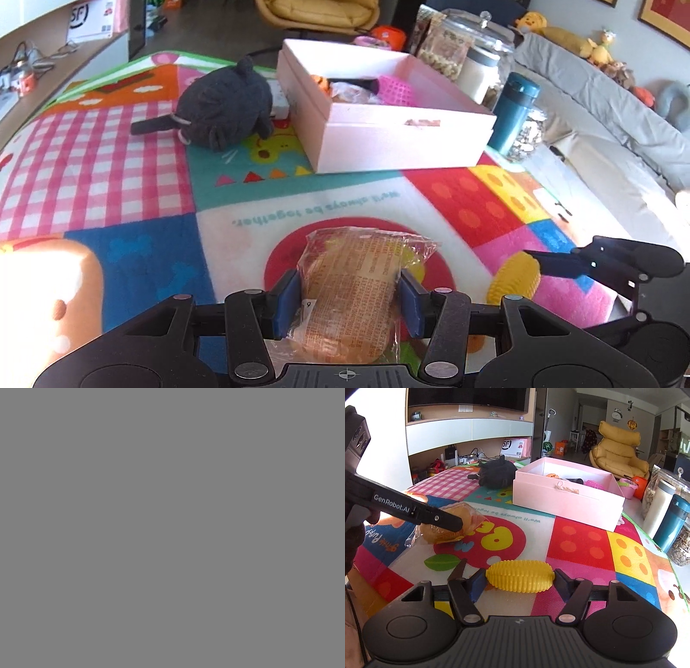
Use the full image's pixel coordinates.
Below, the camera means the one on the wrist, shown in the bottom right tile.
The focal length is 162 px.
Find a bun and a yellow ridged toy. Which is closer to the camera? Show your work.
Bun: at (469, 518), depth ≈ 18.9 cm
Yellow ridged toy: at (519, 576), depth ≈ 11.6 cm
Comparison: 11.6 < 18.9
Answer: yellow ridged toy
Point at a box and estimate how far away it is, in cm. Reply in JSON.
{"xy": [567, 500], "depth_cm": 26.1}
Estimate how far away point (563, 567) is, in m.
0.189
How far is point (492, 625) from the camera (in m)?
0.051
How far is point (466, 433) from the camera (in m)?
1.045
